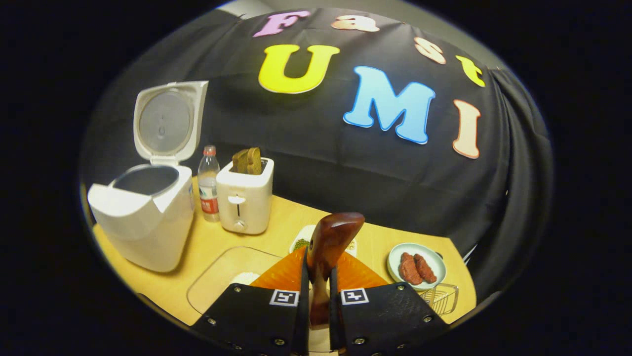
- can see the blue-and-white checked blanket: No.
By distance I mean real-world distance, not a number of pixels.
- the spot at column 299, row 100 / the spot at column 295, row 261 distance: 0.585 meters.
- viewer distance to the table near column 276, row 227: 0.410 meters.
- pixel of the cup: No cup visible.
